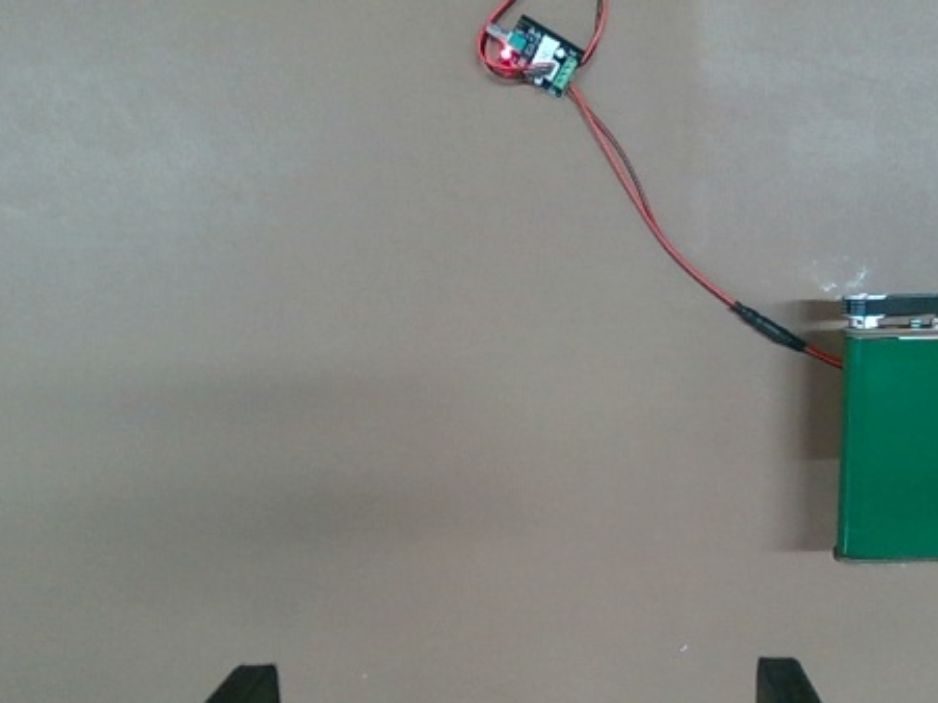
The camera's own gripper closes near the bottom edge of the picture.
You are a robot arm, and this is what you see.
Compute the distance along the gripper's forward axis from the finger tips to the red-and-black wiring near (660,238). Around 416 millimeters.
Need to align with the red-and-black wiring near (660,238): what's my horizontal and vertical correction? Right 70 millimeters and up 123 millimeters.
